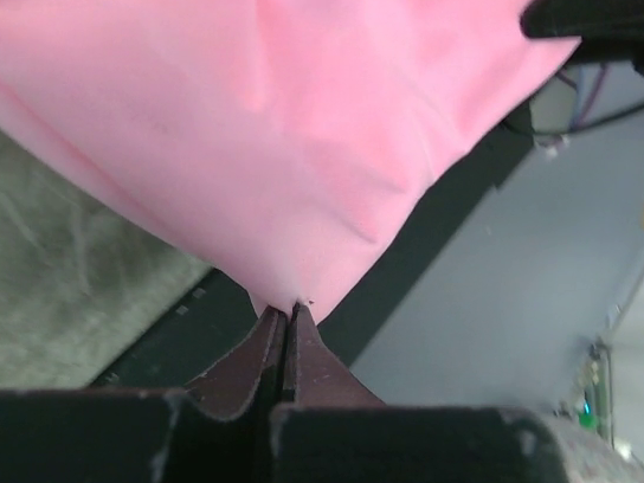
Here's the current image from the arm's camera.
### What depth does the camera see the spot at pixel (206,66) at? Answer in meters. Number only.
0.148

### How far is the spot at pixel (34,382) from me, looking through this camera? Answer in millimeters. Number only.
175

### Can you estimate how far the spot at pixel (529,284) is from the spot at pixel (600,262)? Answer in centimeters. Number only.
20.7

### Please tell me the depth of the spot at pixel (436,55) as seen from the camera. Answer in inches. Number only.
7.7

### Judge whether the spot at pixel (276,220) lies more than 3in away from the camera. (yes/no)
yes

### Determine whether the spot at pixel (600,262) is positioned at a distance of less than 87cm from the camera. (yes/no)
yes

